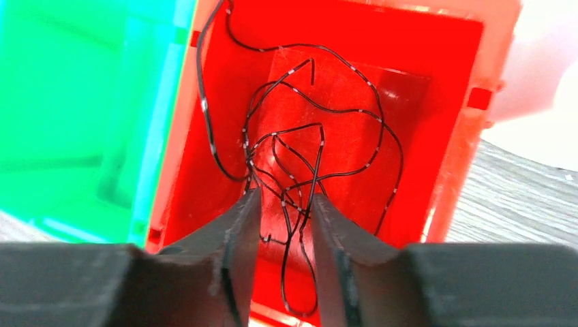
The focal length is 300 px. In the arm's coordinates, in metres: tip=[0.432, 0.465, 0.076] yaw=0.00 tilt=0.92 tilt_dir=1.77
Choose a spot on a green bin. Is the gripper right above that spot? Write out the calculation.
Green bin: pixel (93, 51)
Spot straight below the gripper: (303, 191)
Offset right in the image ≈ -0.146 m
Offset up in the image ≈ 0.097 m
Image right, in the arm's axes = (cos(yaw), sin(yaw)) = (cos(0.00), sin(0.00)) = (1.000, 0.000)
Image up, in the arm's axes = (-sin(yaw), cos(yaw)) = (0.000, 1.000)
Move = offset right · image right + offset up · image up = -0.146 · (1.000, 0.000) + 0.097 · (0.000, 1.000) = (-0.146, 0.097) m
Goal = tip + move = (0.432, 0.465) + (-0.146, 0.097) = (0.286, 0.562) m
Length of the move = √((-0.146)² + 0.097²) = 0.175 m
Lined up (within 0.02 m)? 0.175 ≥ 0.02, so no
